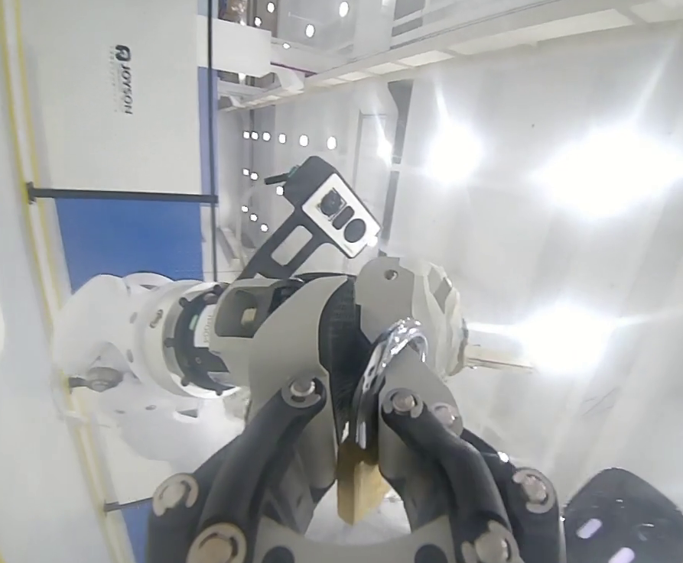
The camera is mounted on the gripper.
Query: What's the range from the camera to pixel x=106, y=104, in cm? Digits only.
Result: 249.5
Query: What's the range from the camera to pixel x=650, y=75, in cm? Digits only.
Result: 442.7
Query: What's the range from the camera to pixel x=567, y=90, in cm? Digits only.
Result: 529.9
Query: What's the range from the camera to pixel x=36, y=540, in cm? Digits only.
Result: 201.3
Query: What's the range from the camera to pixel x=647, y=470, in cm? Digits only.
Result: 383.7
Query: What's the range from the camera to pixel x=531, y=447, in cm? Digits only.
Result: 541.4
